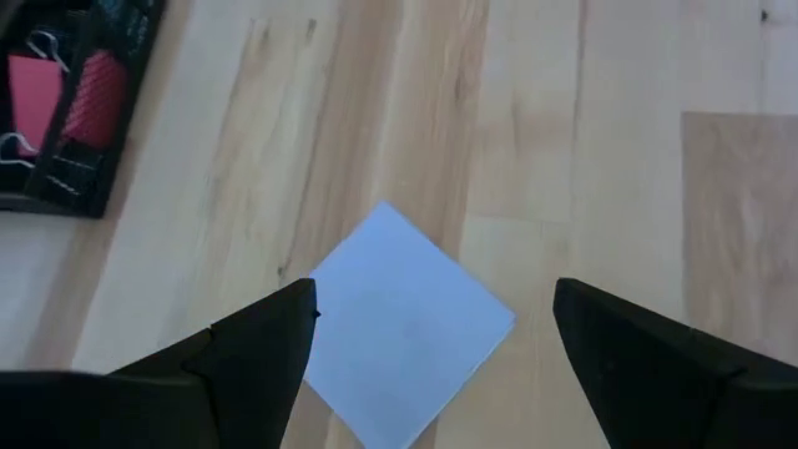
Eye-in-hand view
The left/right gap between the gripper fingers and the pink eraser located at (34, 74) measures 19.6 cm to the left.
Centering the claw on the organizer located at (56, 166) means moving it 17.5 cm to the left and 1.8 cm up.
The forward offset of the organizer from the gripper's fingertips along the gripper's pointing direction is 9.1 cm.
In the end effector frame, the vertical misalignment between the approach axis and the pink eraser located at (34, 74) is 6.0 cm up.
